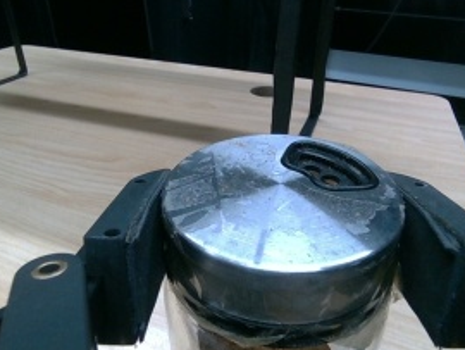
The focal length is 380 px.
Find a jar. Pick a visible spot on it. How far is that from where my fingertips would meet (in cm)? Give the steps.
Where the fingertips would meet: at (271, 192), depth ~ 11.2 cm
Jar: at (285, 209), depth ~ 7.6 cm
Ahead = object depth - fingertip depth = 7.6 - 11.2 = -3.6 cm
Right of the fingertips ~ 0.0 cm
Down from the fingertips ~ 0.1 cm
Distance = sqrt(ahead**2 + right**2 + down**2) = sqrt((-3.6)**2 + 0.0**2 + 0.1**2) = 3.6 cm
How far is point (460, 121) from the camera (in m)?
1.82
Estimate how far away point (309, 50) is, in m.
2.08
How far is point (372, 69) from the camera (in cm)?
182.1
